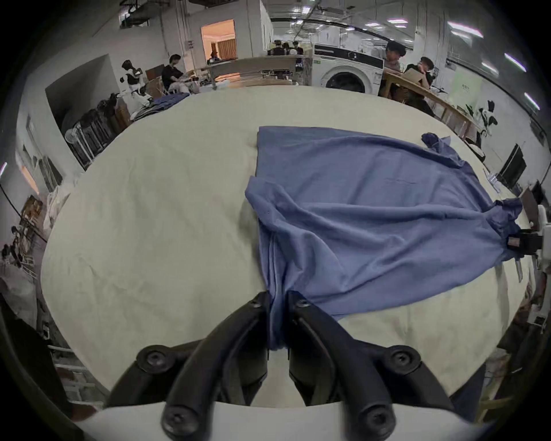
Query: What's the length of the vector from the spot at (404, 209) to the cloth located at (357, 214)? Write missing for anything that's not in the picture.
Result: 7.9 cm
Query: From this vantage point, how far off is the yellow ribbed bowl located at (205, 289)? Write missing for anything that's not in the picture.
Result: missing
